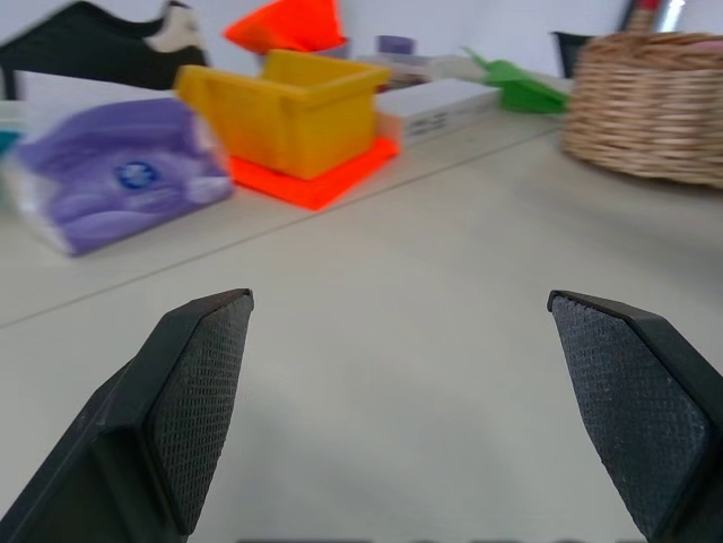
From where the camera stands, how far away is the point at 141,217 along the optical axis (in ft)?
0.97

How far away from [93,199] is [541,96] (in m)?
0.52

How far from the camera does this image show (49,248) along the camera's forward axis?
0.29 m

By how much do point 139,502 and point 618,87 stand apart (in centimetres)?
43.0

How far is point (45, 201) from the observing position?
0.27 m

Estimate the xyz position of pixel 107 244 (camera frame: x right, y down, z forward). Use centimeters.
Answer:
(-16.5, -1.9, 28.9)

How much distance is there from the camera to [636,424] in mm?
71

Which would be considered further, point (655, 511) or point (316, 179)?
point (316, 179)

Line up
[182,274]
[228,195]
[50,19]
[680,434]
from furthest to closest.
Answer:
[50,19], [228,195], [182,274], [680,434]

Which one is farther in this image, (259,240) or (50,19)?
(50,19)

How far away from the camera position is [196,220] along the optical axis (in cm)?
32.3

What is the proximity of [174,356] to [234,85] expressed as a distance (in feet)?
1.12

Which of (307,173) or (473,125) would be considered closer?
(307,173)

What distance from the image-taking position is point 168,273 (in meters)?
0.27

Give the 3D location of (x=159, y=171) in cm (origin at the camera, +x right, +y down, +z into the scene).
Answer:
(-14.2, -7.2, 31.4)

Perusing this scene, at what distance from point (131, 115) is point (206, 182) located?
2.52 inches

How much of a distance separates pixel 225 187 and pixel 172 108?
0.214ft

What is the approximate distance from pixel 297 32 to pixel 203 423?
1.957ft

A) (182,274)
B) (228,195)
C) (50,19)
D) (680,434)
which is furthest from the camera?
(50,19)

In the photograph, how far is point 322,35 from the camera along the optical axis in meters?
0.57

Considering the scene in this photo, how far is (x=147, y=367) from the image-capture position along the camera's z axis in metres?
0.07

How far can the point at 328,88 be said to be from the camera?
34.1 centimetres

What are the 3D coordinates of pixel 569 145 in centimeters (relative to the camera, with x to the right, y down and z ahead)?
(20.1, -12.3, 42.5)
